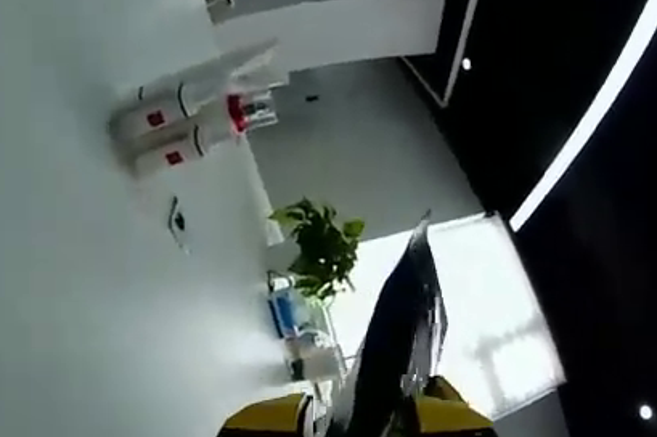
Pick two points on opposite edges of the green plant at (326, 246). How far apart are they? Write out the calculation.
Actual span: about 34.9 cm
Endpoints: (311, 202), (341, 288)
Apparent span = sqrt((341 - 311)^2 + (288 - 202)^2) = 91 px
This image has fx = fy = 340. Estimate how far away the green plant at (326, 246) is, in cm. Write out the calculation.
Distance = focal length * actual span / apparent span = 340 * 34.9 / 91 = 130.4 cm
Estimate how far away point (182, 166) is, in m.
0.464
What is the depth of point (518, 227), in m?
2.595
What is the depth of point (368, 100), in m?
3.430
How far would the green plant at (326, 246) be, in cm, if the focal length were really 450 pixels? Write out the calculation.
Distance = focal length * actual span / apparent span = 450 * 34.9 / 91 = 172.6 cm
